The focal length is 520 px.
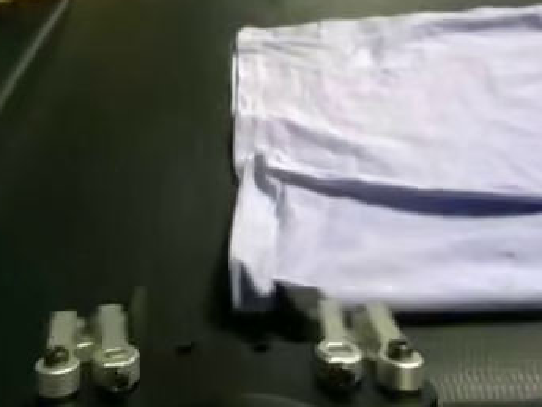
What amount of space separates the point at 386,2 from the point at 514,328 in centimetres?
36.5

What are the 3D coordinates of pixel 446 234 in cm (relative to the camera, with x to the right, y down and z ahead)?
(8.7, 1.5, 27.9)

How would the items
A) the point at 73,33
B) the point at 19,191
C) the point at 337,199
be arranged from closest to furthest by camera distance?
the point at 337,199
the point at 19,191
the point at 73,33

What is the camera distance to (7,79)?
45.8cm

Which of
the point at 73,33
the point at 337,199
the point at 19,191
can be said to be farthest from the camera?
the point at 73,33

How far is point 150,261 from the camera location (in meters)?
0.281

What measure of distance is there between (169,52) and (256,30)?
0.083 metres

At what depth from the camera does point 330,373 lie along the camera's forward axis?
162 millimetres

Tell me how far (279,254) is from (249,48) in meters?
0.242

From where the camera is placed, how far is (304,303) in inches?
10.53

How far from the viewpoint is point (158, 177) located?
335 mm

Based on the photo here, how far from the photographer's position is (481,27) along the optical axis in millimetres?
443

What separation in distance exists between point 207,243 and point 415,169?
0.421 ft

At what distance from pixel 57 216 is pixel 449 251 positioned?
8.85 inches

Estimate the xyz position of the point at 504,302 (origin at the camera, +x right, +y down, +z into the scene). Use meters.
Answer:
(0.101, 0.043, 0.247)

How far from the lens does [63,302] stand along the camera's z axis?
26.0cm

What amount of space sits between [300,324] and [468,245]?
9.1 centimetres

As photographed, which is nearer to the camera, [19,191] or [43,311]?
[43,311]

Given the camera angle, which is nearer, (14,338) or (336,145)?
(14,338)

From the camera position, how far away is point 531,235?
0.904 feet

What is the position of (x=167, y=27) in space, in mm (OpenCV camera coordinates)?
(-106, -180, 513)

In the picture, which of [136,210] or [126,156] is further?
[126,156]

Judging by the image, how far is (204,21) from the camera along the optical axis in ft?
1.692
